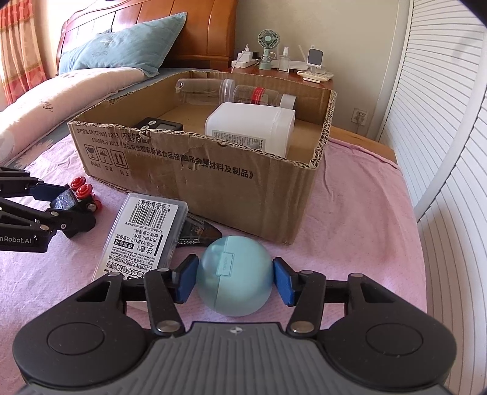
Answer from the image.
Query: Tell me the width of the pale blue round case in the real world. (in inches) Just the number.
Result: 1.7
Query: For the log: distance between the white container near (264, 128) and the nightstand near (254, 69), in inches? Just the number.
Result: 35.8
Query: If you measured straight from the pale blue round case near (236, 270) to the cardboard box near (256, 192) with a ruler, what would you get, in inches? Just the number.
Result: 2.1
